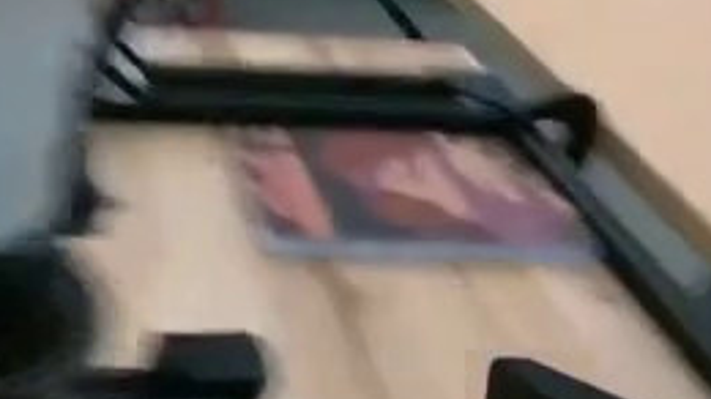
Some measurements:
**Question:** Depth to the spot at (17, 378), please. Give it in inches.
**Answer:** 6.2 inches

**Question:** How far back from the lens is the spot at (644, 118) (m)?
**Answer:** 0.783 metres

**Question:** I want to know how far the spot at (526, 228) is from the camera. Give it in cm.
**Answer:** 60.3 centimetres

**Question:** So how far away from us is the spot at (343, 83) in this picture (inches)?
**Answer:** 28.2 inches

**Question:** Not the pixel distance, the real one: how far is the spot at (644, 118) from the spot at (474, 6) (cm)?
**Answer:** 25.2 centimetres

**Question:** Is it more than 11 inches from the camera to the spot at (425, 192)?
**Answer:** yes

